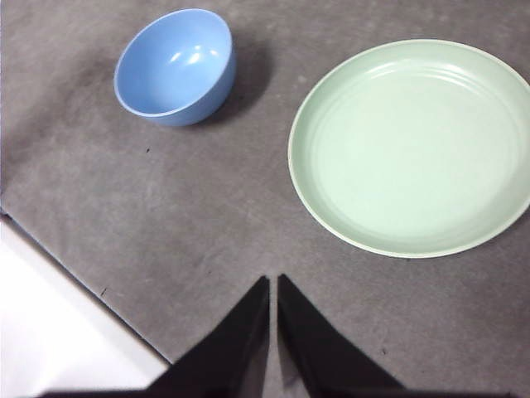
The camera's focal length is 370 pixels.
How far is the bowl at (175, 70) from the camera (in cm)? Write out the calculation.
Physical size ≈ 13.1 cm
Edges: (116, 67), (235, 67)
Apparent size = 235 - 116 = 119 px
Depth = focal length · physical size / apparent size = 370 · 13.1 / 119 = 40.7 cm
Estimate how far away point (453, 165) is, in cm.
31.0
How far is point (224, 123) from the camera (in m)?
0.405
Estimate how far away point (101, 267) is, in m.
0.385
